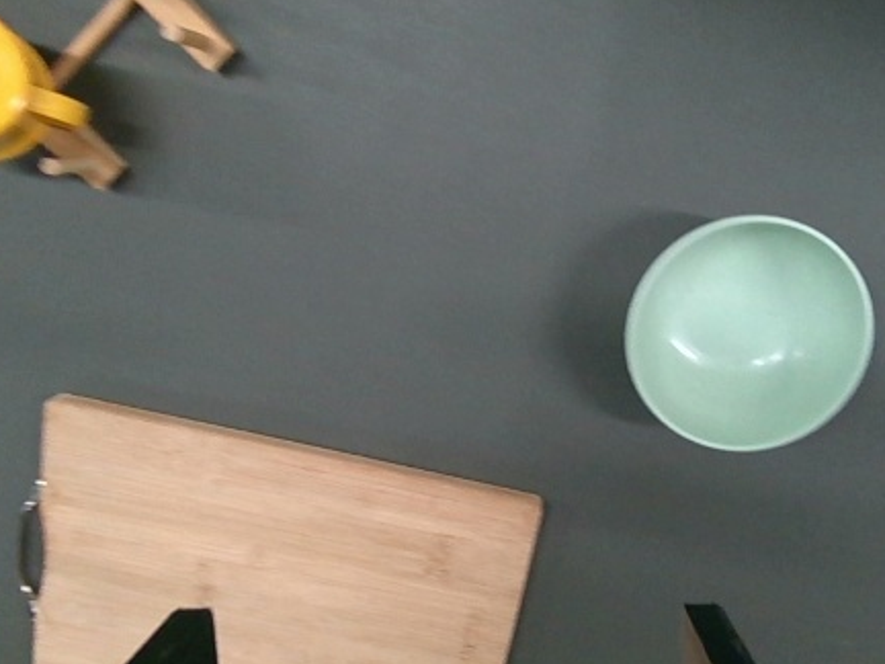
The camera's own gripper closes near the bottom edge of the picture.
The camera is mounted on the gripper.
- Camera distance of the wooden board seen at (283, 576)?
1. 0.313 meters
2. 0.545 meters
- 2. 0.545 meters
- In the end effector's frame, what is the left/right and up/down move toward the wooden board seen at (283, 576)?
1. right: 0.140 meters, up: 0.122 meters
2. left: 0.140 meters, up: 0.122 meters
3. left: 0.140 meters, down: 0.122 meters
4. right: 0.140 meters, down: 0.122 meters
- 3. left: 0.140 meters, down: 0.122 meters
